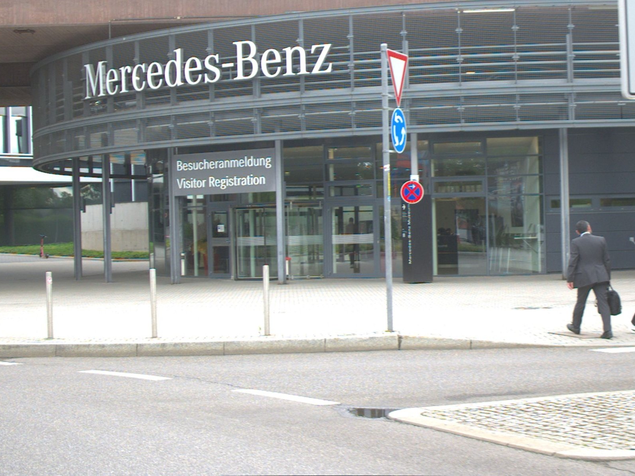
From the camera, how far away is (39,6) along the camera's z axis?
132 ft

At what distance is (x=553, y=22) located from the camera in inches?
1648

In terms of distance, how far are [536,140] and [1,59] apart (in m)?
18.9

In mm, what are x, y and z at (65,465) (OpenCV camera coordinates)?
(-1673, 1500, 9054)

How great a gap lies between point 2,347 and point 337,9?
24371 mm

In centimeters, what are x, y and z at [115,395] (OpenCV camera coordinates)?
(-195, 151, 1313)

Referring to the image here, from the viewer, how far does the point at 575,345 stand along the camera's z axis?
56.8 ft

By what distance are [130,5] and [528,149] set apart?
1248 cm

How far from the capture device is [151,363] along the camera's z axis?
1638 centimetres

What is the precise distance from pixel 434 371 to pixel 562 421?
407 centimetres

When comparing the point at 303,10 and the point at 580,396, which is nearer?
the point at 580,396

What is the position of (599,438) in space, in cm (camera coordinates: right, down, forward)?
(203, 143, 979)

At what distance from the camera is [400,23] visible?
41284 mm

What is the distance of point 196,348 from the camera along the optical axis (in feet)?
55.4

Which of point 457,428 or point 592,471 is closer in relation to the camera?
point 592,471

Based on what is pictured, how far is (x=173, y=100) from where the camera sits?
38454 millimetres

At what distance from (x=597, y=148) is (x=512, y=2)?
599cm

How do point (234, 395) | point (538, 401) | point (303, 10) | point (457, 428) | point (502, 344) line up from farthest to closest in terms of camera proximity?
point (303, 10), point (502, 344), point (234, 395), point (538, 401), point (457, 428)

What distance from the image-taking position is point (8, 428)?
10882 millimetres

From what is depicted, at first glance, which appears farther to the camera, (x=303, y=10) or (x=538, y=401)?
(x=303, y=10)

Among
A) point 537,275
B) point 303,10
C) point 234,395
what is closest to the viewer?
point 234,395

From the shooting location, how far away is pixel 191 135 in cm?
3816

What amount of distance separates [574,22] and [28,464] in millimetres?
35137
